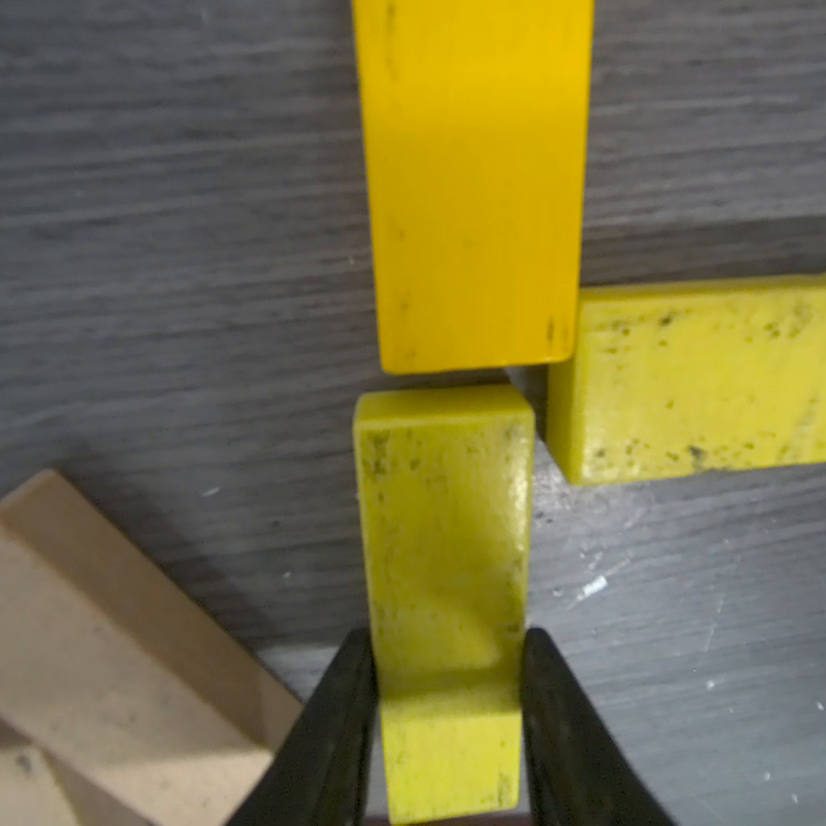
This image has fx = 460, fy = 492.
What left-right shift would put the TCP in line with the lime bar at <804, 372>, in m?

right by 0.058 m

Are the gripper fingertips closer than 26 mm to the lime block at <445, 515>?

no

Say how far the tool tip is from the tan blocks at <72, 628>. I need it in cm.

6.5 cm

